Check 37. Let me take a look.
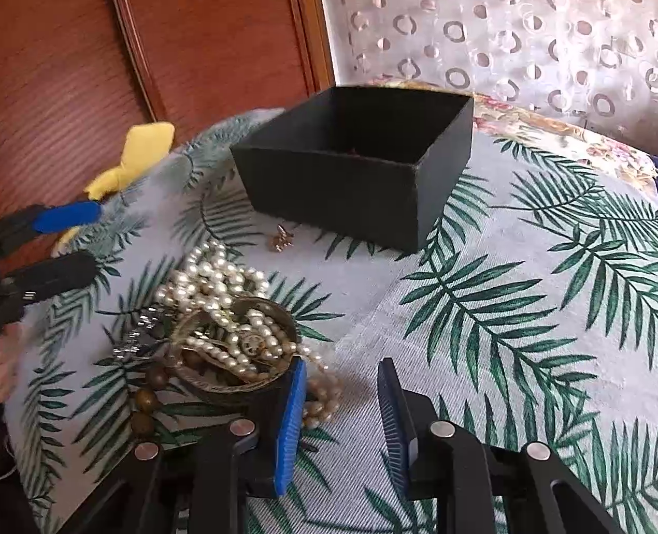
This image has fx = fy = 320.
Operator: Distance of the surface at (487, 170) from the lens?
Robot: Approx. 22.3 cm
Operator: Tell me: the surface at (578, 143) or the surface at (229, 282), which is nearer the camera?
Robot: The surface at (229, 282)
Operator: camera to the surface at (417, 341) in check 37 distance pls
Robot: Approx. 13.8 cm
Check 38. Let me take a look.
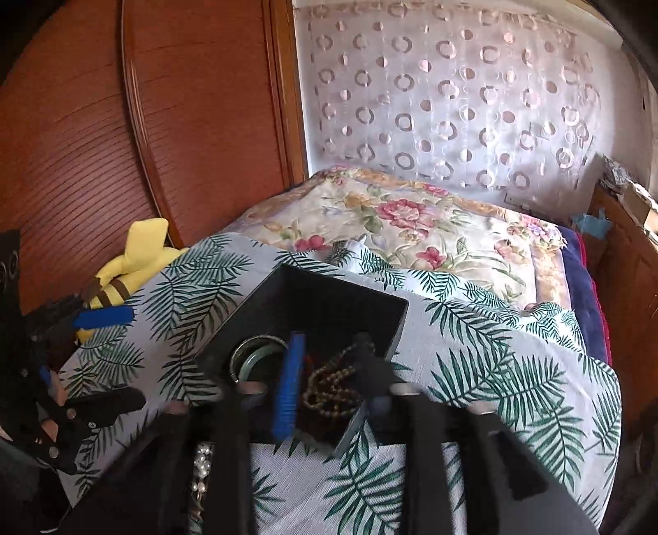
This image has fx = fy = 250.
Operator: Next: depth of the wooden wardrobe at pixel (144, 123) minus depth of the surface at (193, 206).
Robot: Approx. -32.0 cm
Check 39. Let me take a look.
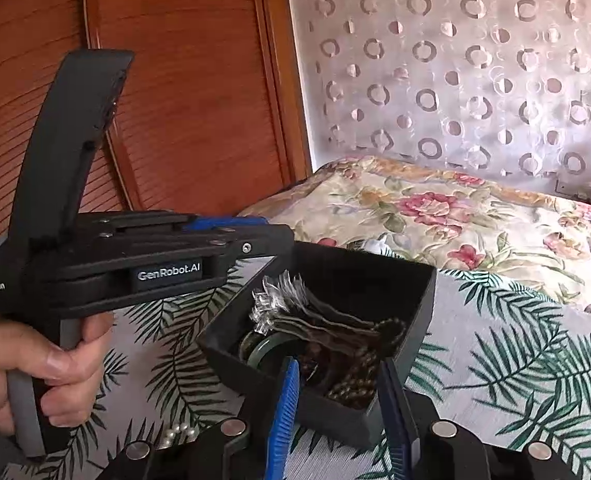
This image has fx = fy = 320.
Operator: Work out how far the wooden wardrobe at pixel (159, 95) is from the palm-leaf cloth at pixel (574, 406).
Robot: Approx. 111.2 cm
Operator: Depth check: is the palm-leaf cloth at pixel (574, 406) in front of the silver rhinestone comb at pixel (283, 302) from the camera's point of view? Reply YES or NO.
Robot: YES
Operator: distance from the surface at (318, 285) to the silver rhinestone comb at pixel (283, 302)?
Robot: Approx. 4.0 cm
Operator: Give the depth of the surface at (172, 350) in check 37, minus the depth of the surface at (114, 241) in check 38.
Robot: -49.9 cm
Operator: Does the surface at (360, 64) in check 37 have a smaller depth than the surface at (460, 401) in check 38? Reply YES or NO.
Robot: NO
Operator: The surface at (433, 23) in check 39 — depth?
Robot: Approx. 145.0 cm
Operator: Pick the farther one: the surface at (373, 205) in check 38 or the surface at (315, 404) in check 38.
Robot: The surface at (373, 205) in check 38
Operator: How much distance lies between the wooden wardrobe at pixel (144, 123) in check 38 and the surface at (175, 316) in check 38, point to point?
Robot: Approx. 73.1 cm
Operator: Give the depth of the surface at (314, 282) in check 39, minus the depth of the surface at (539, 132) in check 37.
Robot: -60.2 cm
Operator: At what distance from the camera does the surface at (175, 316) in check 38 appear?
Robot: Approx. 28.0 cm
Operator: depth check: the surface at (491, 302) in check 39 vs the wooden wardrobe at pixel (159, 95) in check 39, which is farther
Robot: The wooden wardrobe at pixel (159, 95) in check 39
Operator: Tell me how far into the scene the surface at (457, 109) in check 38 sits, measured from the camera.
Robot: Approx. 131.4 cm
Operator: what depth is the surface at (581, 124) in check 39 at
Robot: Approx. 117.5 cm
